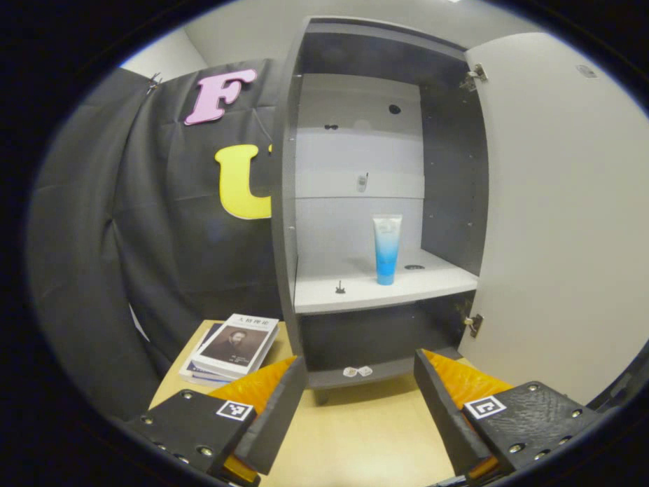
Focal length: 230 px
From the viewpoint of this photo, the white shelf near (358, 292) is 387 millimetres away.
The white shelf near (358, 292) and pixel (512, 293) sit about 285 millimetres from each other.
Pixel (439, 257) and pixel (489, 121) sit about 420 millimetres from each other.
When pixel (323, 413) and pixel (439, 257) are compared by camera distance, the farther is pixel (439, 257).
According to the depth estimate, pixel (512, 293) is 278 millimetres from the camera.
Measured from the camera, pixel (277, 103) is 256 millimetres away.
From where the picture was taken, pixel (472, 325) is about 378 millimetres away.
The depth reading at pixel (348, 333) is 574 millimetres.
